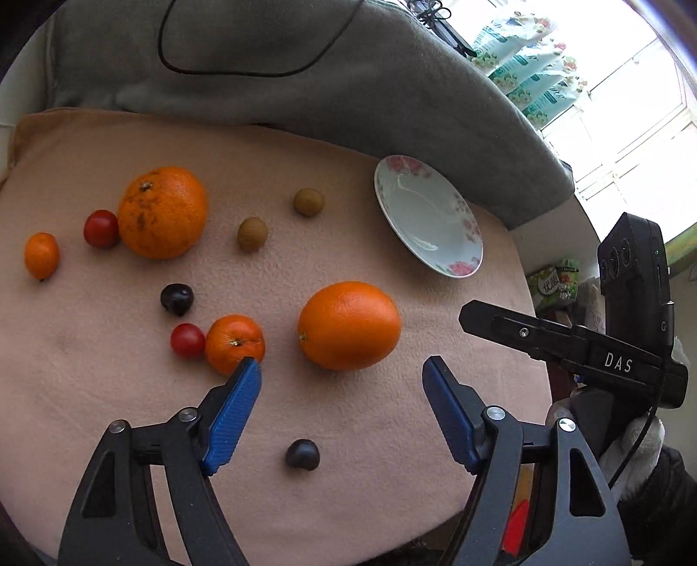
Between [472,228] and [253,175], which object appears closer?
[253,175]

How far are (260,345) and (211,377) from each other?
0.04 m

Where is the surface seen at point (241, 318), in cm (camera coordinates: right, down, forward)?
(-6.5, 1.9, 16.1)

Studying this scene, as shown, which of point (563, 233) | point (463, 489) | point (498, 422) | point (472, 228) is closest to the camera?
point (498, 422)

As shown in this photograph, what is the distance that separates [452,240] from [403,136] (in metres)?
0.15

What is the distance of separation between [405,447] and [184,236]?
0.795ft

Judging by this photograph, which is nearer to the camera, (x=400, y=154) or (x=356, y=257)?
(x=356, y=257)

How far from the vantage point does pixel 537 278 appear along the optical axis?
0.69m

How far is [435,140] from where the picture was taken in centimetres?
28.4

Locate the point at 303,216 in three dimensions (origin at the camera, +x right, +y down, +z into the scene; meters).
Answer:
(-0.038, -0.069, 0.244)

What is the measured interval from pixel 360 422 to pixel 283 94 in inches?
12.00

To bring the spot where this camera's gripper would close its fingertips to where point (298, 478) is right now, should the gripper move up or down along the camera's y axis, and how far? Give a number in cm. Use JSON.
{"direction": "down", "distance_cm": 10.0}

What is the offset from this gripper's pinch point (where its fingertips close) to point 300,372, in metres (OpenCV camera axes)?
(-0.031, 0.027, 0.059)

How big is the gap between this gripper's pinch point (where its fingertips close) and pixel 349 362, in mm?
45

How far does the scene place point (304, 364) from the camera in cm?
19.3

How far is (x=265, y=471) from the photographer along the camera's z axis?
147 millimetres

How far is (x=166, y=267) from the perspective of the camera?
0.17m

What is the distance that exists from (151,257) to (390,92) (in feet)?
0.84

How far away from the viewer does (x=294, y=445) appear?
15.5 centimetres

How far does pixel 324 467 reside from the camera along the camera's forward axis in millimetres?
165

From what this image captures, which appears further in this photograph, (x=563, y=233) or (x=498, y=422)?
(x=563, y=233)

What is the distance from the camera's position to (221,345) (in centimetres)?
14.5

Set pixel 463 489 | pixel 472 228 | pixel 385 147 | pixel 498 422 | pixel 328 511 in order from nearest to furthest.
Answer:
1. pixel 498 422
2. pixel 328 511
3. pixel 463 489
4. pixel 385 147
5. pixel 472 228

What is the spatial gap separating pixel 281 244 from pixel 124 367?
16.1 centimetres

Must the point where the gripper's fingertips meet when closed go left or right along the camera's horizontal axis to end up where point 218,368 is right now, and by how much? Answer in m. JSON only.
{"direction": "left", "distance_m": 0.078}

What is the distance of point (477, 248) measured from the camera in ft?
1.06

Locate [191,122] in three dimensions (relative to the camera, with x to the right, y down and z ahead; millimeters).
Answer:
(-167, -183, 218)
